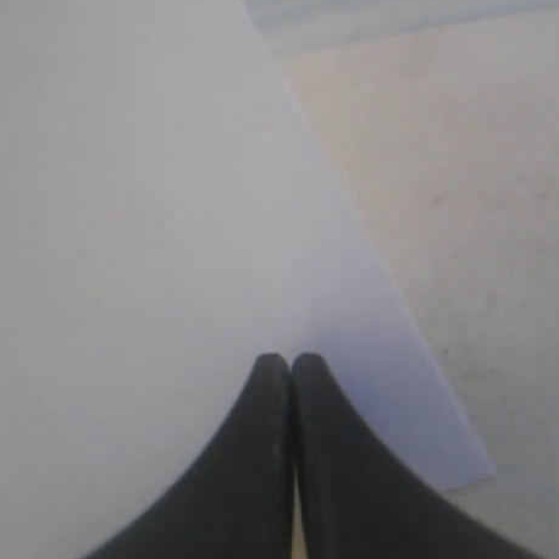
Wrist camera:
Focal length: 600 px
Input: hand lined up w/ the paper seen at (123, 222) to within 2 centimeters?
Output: No
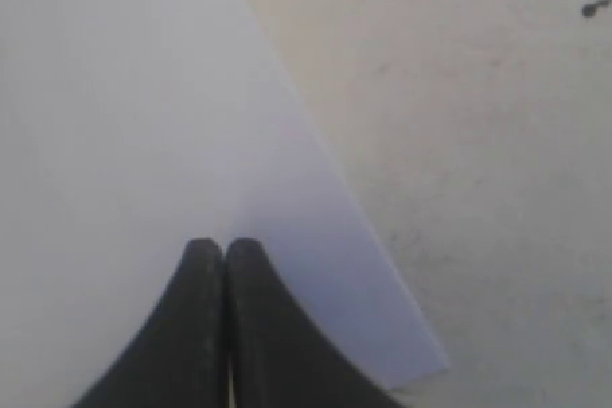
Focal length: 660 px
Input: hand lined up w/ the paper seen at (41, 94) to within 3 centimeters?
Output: No
